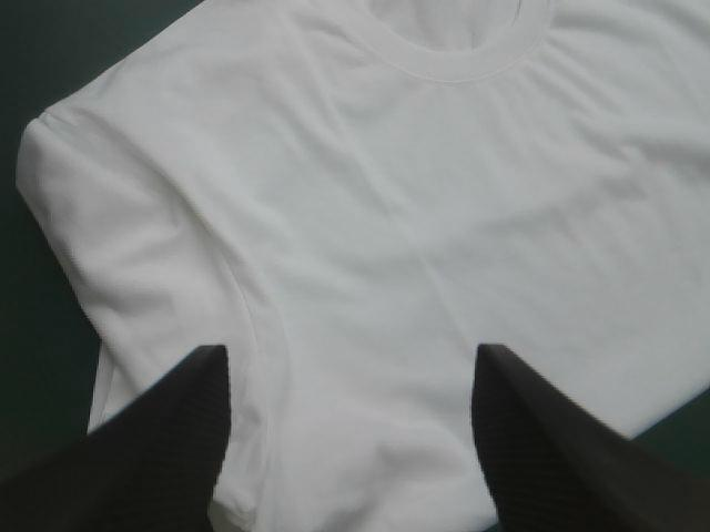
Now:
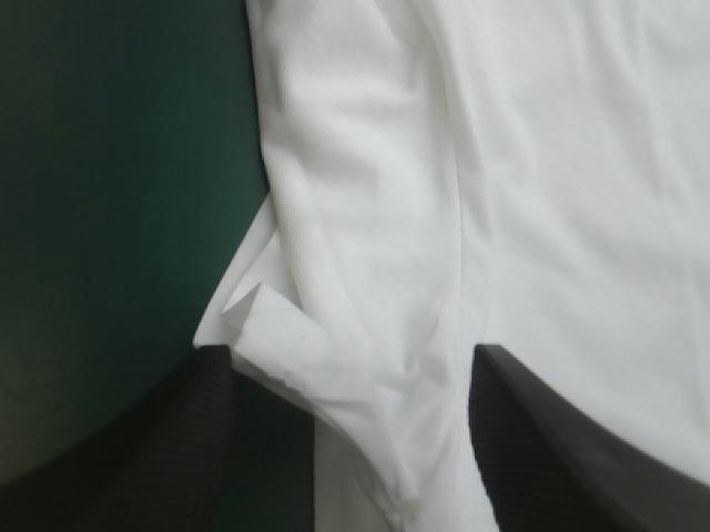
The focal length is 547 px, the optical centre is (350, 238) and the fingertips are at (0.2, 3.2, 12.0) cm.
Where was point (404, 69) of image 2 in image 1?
[165, 213]
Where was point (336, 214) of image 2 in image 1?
[151, 336]
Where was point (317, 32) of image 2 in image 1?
[86, 220]
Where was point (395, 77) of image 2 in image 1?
[160, 221]
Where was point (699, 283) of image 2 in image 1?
[437, 265]
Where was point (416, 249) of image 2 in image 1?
[219, 335]
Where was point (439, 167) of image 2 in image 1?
[217, 270]
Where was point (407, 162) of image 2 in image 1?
[191, 276]
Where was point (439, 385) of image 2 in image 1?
[257, 424]
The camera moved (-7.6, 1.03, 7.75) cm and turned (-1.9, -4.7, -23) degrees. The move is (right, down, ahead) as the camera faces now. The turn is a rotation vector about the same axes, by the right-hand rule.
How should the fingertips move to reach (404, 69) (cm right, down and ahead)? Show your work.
Same point in image 1: (165, 213)
Lens distortion: small
Corrected for the turn = (165, 213) rotated by (1.9, 4.7, 23) degrees = (239, 136)
Shift in x = 239 - 404 = -165 px
Pixels from centre = 239 - 350 = -111 px
Depth = (focal length · move right - pixels from centre · move ahead) / shift = (547 · (-7.6) - (-111) · 7.75) / (-165) = (-4157.2 - (-860.25)) / (-165) = -3296.95 / (-165) = 20.0 cm
Right of the camera = (x - centre x) · depth / focal length = (404 - 350) · 20.0 / 547 = 2.0 cm
Down from the camera = (y - centre y) · depth / focal length = (69 - 238) · 20.0 / 547 = -6.2 cm
From the fingertips = (right, down, depth) - fingertips = (2.0, -6.2, 20.0) - (0.2, 3.2, 12.0) = (1.8, -9.4, 8.0) cm
Is that point where the fingertips would close? no
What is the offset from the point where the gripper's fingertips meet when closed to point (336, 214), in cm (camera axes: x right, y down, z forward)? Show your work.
Same point in image 1: (151, 336)
Lens distortion: small
Corrected for the turn = (151, 336) rotated by (1.9, 4.7, 23) degrees = (182, 241)
Shift in x = 182 - 336 = -154 px
Pixels from centre = 182 - 350 = -168 px
Depth = (focal length · move right - pixels from centre · move ahead) / shift = (547 · (-7.6) - (-168) · 7.75) / (-154) = (-4157.2 - (-1302)) / (-154) = -2855.2 / (-154) = 18.5 cm
Right of the camera = (x - centre x) · depth / focal length = (336 - 350) · 18.5 / 547 = -0.5 cm
Down from the camera = (y - centre y) · depth / focal length = (214 - 238) · 18.5 / 547 = -0.8 cm
From the fingertips = (right, down, depth) - fingertips = (-0.5, -0.8, 18.5) - (0.2, 3.2, 12.0) = (-0.7, -4.0, 6.5) cm
Is that point where the fingertips would close? no
